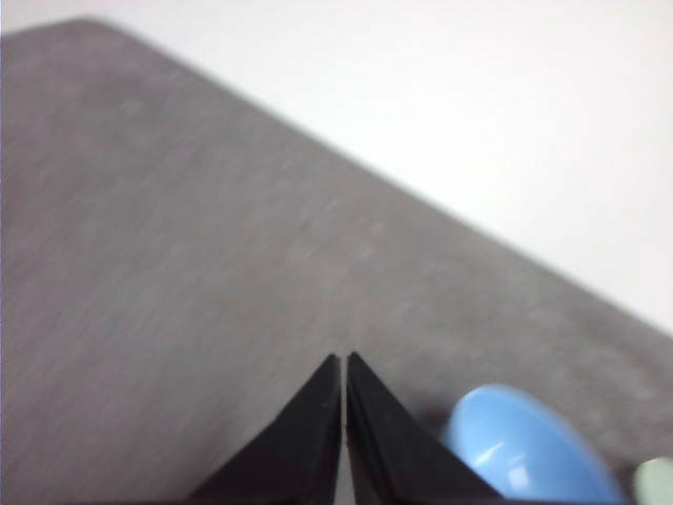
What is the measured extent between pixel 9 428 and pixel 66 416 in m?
0.023

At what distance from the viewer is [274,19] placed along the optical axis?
2.065 feet

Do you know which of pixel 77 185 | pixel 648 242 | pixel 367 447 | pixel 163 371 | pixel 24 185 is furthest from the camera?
pixel 648 242

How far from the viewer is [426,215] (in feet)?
2.406

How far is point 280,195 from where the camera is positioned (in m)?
0.522

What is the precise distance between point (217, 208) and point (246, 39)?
323 mm

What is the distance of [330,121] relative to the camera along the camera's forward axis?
702 millimetres

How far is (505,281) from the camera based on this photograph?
684 mm

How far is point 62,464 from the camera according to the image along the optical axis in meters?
0.209

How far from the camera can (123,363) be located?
0.262 meters

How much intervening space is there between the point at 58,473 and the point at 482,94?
664mm

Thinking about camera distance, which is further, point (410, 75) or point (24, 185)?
point (410, 75)

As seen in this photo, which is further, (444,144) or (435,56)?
(444,144)

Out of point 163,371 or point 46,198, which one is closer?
point 163,371

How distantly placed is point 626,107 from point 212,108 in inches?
23.06

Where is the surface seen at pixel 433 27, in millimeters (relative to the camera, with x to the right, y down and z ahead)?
(119, -301, 640)

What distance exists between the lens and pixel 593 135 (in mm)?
723

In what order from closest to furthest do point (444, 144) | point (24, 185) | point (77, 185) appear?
1. point (24, 185)
2. point (77, 185)
3. point (444, 144)

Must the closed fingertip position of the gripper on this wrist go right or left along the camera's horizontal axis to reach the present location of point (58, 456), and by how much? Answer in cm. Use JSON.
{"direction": "left", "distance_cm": 12.6}

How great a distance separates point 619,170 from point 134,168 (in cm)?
70.3

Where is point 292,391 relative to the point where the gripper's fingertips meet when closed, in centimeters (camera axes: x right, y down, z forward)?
(-3.4, 6.0, 18.7)

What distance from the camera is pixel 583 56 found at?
2.168 feet

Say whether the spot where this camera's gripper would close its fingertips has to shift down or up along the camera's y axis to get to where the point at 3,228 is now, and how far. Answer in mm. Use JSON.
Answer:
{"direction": "up", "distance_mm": 44}

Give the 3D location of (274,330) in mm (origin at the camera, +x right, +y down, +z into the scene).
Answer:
(-50, 57, 347)

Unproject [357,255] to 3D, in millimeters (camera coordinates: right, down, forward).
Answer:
(13, 2, 507)

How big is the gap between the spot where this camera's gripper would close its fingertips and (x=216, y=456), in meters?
0.162

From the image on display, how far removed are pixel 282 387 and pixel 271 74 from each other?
495 mm
